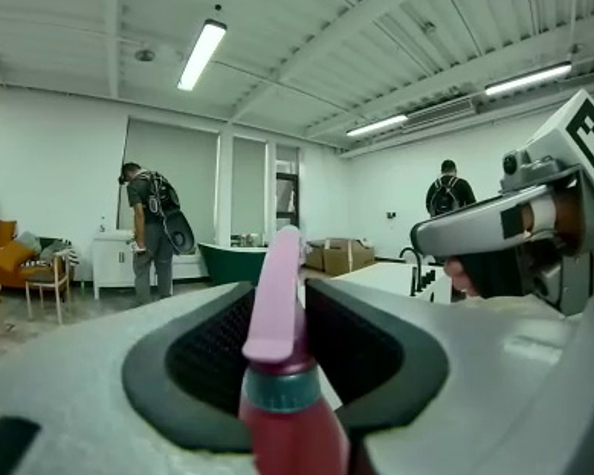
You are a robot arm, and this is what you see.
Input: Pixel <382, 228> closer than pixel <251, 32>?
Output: no
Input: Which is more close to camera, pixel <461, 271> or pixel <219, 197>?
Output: pixel <461, 271>
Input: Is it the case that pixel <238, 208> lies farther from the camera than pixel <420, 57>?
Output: yes
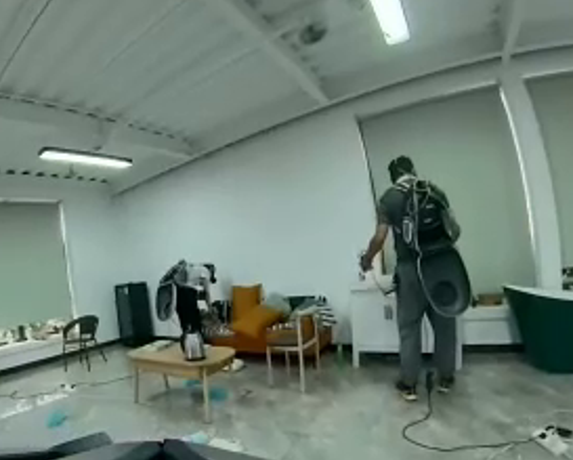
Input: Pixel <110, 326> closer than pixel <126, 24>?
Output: no
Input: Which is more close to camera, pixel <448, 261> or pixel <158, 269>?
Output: pixel <448, 261>
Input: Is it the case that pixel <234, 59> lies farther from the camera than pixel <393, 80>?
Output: no
